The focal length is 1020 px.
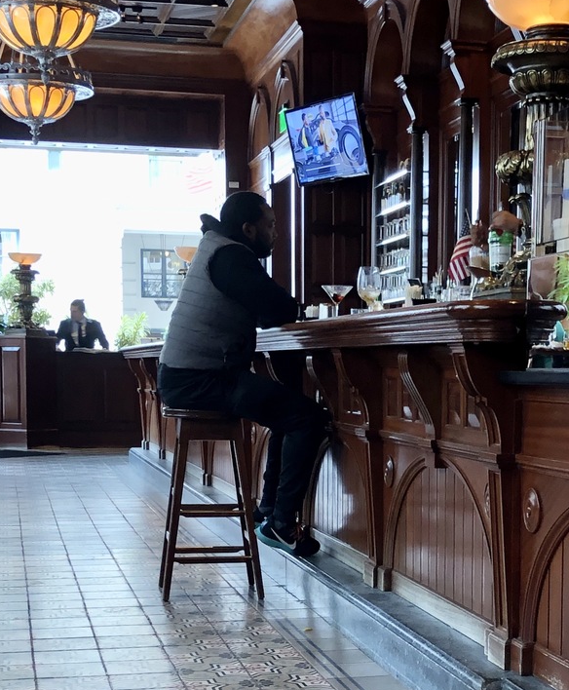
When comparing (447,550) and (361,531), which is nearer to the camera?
(447,550)

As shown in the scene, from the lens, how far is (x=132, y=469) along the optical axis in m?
8.93

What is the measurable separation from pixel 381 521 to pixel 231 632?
65 centimetres

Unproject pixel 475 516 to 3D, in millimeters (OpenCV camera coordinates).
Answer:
(535, 478, 2852)

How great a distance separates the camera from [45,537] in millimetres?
5610

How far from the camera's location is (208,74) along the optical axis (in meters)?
11.4

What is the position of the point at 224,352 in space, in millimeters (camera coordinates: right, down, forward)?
(-239, 29, 4094)

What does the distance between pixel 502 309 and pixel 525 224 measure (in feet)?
4.87

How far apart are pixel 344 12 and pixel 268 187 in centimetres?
213

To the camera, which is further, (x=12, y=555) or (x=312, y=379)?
(x=12, y=555)

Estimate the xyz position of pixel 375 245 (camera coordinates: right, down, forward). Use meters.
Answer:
(0.78, -0.85, 8.72)

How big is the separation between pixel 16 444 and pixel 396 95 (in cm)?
535

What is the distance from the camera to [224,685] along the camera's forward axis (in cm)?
299

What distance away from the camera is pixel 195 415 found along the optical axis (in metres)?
4.09

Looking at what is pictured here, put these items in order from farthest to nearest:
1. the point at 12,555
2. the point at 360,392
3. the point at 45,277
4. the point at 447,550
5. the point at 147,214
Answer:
1. the point at 147,214
2. the point at 45,277
3. the point at 12,555
4. the point at 360,392
5. the point at 447,550

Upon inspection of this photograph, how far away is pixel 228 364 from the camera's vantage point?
4109 mm

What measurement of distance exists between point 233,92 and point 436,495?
29.4 ft

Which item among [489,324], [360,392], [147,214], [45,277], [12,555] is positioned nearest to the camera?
[489,324]

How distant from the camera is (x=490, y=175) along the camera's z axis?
21.8 ft

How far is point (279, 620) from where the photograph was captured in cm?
377

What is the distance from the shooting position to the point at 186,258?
434 inches

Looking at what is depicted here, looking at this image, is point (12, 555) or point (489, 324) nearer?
point (489, 324)

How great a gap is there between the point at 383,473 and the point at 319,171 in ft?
18.4
